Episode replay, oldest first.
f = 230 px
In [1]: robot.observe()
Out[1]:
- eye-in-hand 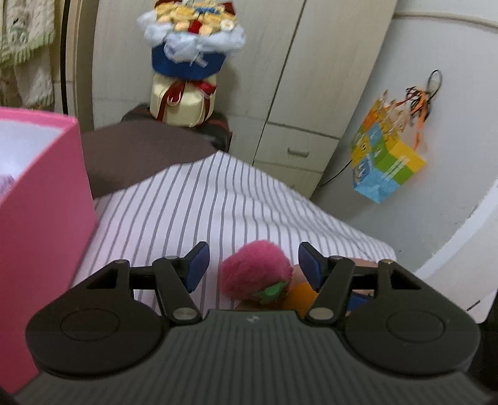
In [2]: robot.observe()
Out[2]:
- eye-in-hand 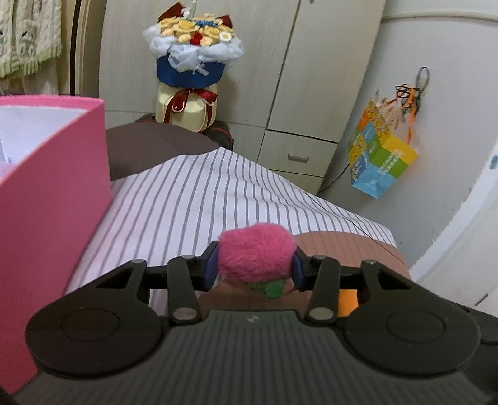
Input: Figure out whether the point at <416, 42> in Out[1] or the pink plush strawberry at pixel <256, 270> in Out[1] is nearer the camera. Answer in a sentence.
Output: That would be the pink plush strawberry at pixel <256, 270> in Out[1].
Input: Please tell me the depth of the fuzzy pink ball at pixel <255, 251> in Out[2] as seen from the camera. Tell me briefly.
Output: About 131 mm from the camera.
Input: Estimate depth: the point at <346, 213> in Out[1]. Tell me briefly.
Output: Maybe 864 mm.
